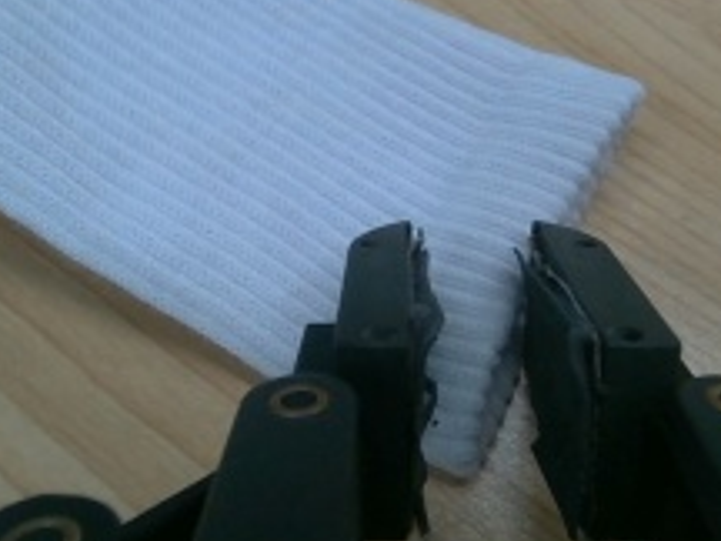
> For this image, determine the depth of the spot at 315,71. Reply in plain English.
11.8 cm, roughly.
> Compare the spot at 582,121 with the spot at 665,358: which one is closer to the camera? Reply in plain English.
It looks like the spot at 665,358 is nearer.
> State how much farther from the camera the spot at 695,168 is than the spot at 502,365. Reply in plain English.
Something like 2.7 cm.
